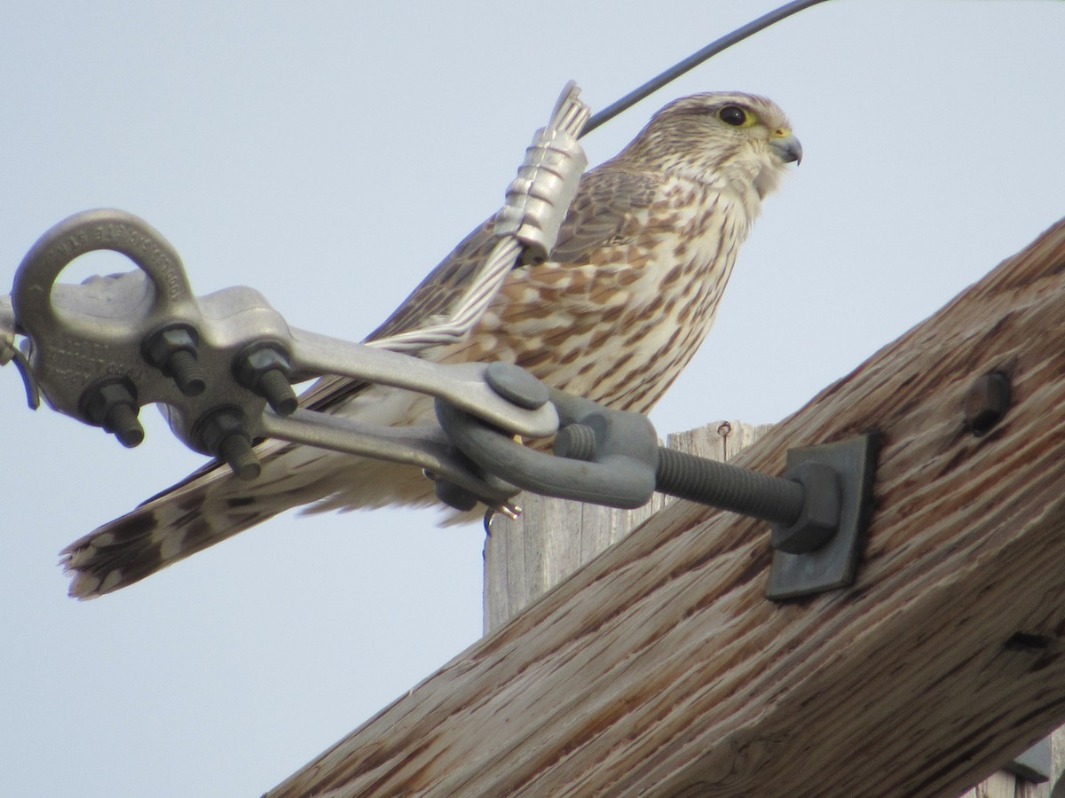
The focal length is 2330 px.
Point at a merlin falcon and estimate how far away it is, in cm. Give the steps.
Pixel: (534, 320)
Edges: (76, 597), (800, 150)
Size in pixels = √((800 - 76)² + (597 - 150)²) = 851 px
True size ≈ 27.0 cm
Depth = focal length · true size / size in pixels = 2330 · 27.0 / 851 = 73.9 cm
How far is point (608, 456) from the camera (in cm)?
36.9
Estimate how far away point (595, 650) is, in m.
0.419
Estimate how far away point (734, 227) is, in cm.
79.2
